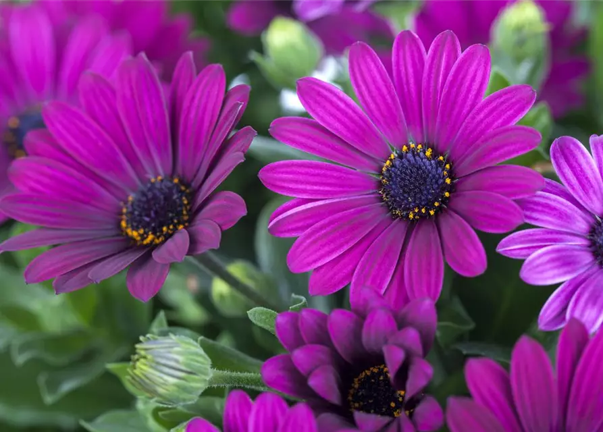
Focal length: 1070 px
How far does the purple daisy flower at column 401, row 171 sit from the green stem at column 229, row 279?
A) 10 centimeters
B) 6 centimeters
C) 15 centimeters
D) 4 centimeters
D

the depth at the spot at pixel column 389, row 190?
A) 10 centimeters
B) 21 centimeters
B

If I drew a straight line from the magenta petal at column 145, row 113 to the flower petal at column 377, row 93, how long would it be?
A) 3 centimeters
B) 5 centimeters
B

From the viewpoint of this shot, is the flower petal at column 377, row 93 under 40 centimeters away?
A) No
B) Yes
B

